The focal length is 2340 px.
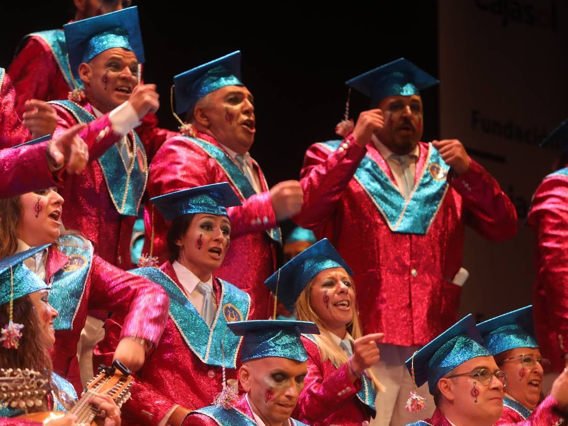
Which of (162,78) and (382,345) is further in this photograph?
(162,78)

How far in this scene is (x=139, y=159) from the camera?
408 inches

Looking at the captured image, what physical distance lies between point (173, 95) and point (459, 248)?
3292 mm

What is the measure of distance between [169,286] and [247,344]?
0.83 metres

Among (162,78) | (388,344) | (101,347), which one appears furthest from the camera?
(162,78)

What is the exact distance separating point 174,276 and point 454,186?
214 cm

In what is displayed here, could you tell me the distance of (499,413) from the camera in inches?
344

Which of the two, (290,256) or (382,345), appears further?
(290,256)

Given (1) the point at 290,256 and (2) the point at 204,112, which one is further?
(1) the point at 290,256

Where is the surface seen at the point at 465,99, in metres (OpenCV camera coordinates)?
(1.21, -0.75, 15.55)

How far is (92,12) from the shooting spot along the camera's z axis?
453 inches

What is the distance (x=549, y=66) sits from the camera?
16.6 m

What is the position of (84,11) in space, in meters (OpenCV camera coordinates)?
(-0.99, -1.00, 11.55)

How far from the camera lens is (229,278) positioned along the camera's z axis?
10149mm

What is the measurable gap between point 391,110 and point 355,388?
8.87ft

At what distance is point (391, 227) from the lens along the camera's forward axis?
34.8 ft

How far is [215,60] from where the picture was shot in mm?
10904

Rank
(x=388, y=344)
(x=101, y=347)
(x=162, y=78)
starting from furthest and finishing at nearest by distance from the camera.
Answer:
(x=162, y=78)
(x=388, y=344)
(x=101, y=347)

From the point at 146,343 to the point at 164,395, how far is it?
1.78ft

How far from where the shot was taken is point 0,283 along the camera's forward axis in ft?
22.7

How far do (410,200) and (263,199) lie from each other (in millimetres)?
1200

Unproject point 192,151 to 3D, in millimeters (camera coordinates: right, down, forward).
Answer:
(-405, -274, 10350)

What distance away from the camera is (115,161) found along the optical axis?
10076mm
